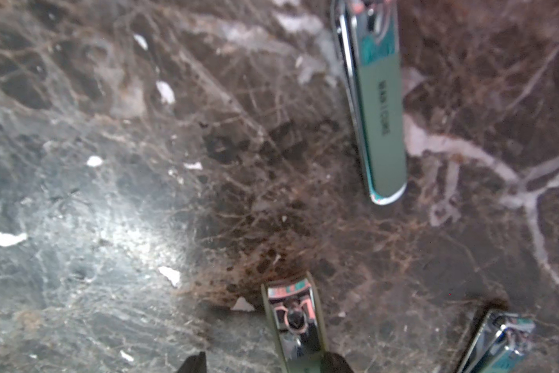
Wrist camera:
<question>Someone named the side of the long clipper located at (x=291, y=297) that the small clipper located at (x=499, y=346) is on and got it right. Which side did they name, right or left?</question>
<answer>right</answer>
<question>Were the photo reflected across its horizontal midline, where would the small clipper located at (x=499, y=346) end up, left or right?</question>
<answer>right</answer>
